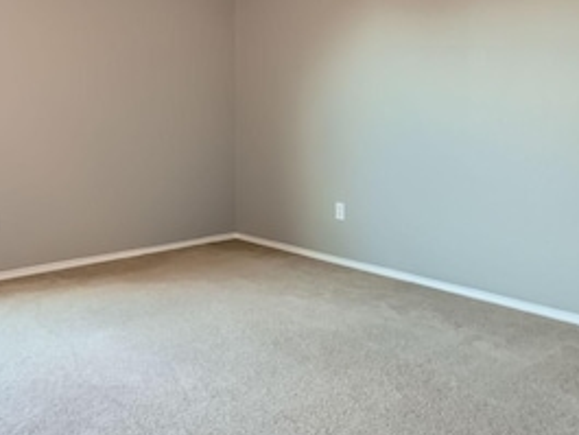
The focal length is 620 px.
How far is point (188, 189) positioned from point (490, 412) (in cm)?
294

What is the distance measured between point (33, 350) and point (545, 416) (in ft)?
6.77

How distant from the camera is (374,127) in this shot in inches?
168

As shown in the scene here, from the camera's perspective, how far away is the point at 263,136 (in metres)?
4.95

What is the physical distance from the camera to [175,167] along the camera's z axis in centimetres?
477

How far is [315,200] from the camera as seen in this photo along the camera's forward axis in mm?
4670

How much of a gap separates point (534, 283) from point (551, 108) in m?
0.95

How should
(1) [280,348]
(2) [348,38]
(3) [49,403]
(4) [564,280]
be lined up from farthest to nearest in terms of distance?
1. (2) [348,38]
2. (4) [564,280]
3. (1) [280,348]
4. (3) [49,403]

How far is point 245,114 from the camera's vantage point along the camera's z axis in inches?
199

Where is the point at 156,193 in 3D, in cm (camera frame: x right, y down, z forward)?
(-104, -19, 467)

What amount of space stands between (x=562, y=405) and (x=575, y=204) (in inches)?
49.8

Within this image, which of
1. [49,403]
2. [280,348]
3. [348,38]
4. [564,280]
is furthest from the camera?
[348,38]

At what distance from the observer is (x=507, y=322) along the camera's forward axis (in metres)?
3.55

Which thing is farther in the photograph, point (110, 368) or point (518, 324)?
point (518, 324)

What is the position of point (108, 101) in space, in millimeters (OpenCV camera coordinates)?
(-1308, -832, 4232)

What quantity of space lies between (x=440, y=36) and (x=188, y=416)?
272 centimetres

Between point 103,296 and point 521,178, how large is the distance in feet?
8.01

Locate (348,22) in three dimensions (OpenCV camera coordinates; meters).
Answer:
(0.39, -1.36, 4.28)

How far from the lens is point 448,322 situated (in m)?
3.49

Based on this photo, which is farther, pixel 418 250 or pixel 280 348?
pixel 418 250

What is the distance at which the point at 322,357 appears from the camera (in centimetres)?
294

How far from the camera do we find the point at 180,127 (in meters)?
4.74

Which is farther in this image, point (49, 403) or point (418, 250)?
point (418, 250)
